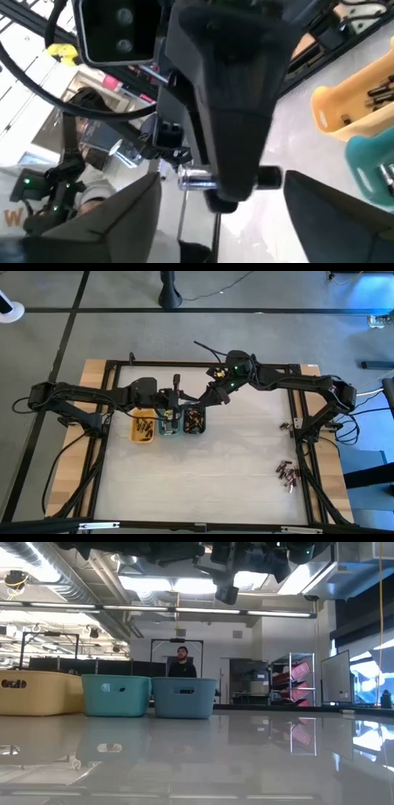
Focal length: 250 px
Query: gripper to the battery seen at (x=197, y=180) move?? left right up down fwd back
I need it in metres. Count right and up and forward as positive.
Result: [-0.012, 0.004, -0.006]
